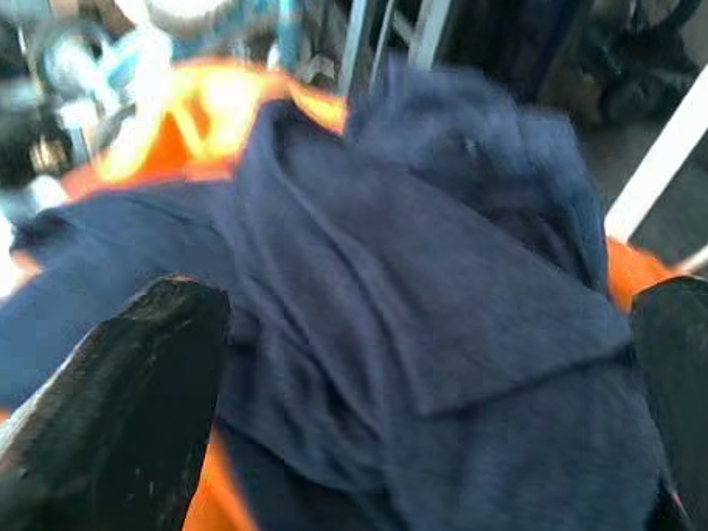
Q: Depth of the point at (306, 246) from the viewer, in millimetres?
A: It's roughly 171 mm from the lens.
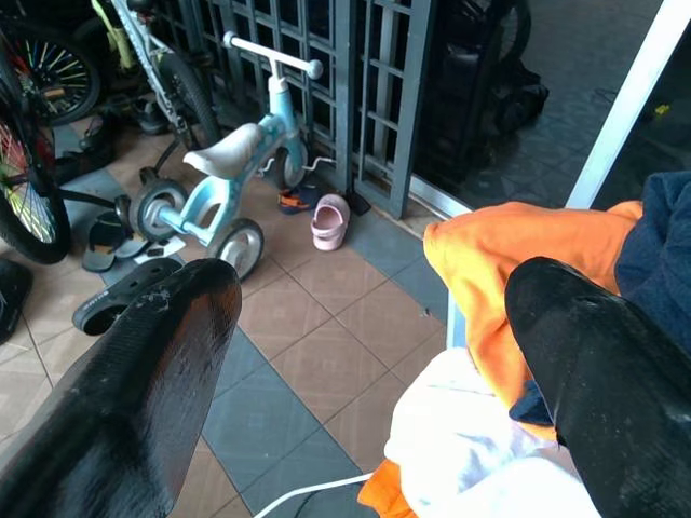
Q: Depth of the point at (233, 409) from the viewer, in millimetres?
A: It's roughly 923 mm from the lens.
